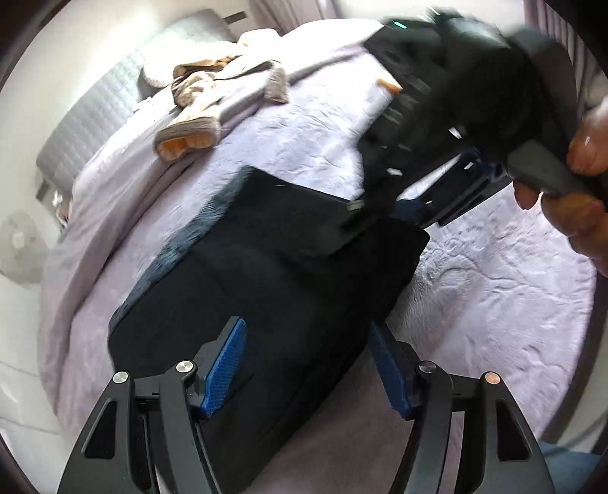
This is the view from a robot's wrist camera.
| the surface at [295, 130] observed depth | 300mm. |
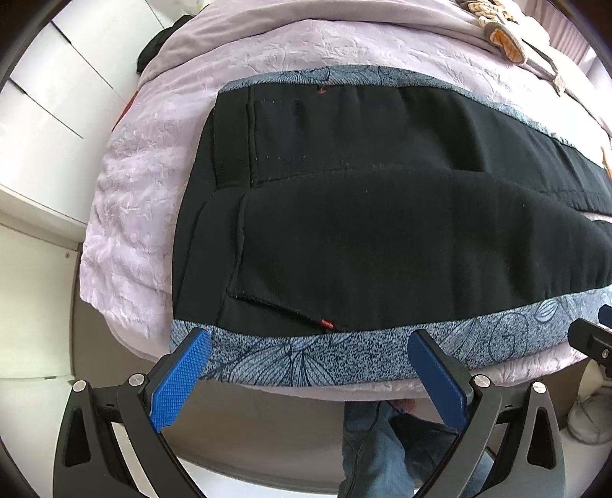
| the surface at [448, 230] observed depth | 150mm. |
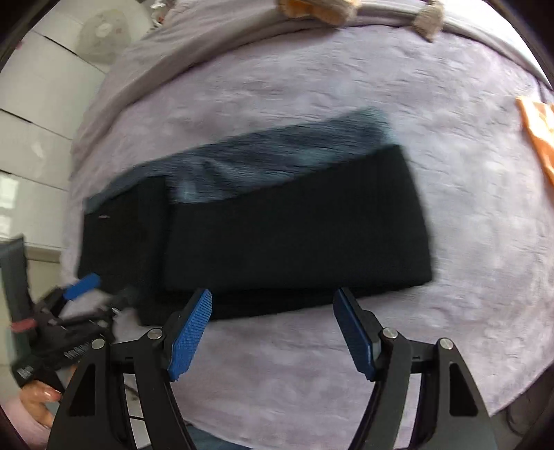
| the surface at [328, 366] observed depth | 161mm. |
